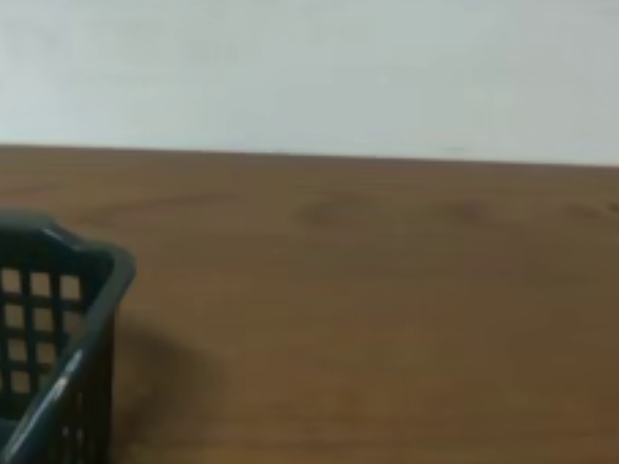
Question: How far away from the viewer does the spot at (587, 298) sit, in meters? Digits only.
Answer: 0.474

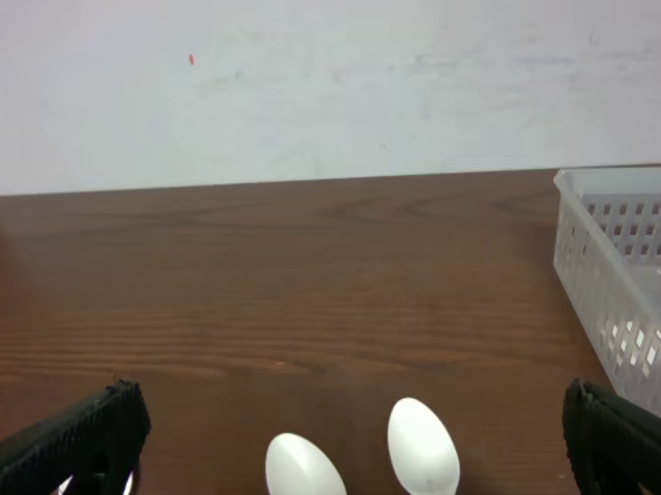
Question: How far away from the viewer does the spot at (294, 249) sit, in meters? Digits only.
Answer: 0.472

